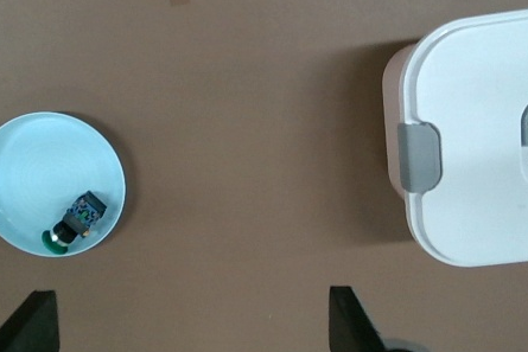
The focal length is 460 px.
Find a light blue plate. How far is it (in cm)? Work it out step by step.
Position in the image: (44, 159)
Edge pixels: (50, 113), (50, 256)
Size in pixels = 256 − 113 = 143 px
Actual size ≈ 18.0 cm
Depth = focal length × actual size / size in pixels = 460 × 18.0 / 143 = 57.9 cm
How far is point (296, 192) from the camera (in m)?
0.583
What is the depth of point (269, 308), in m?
0.609
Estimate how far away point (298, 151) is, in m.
0.574
